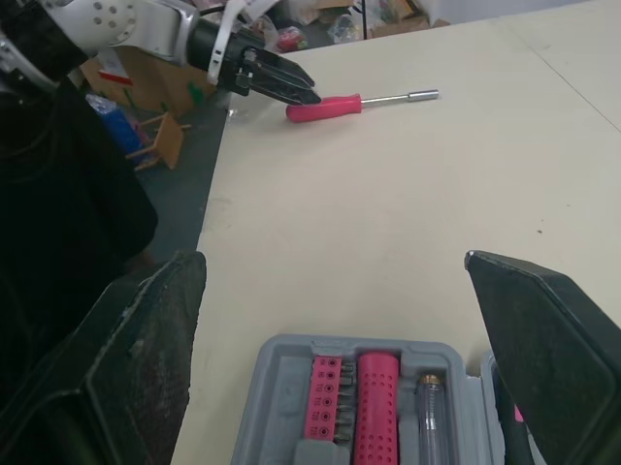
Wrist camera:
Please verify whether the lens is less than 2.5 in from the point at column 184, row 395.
no
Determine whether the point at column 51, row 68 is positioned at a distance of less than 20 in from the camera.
yes
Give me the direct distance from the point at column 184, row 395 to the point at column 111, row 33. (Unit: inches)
14.1 in
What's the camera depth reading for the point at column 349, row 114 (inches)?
Close to 17.7 in.
